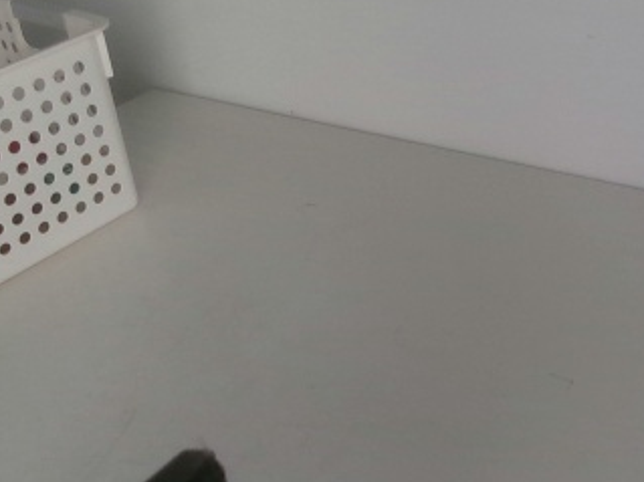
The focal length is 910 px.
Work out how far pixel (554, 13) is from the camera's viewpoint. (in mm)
619 millimetres

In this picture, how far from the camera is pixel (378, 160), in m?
0.751 metres

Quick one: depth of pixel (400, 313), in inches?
22.2 inches

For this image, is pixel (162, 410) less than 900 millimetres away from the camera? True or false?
true

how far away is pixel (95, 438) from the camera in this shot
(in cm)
50.9 centimetres

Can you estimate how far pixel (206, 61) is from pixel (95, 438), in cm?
45.1 centimetres

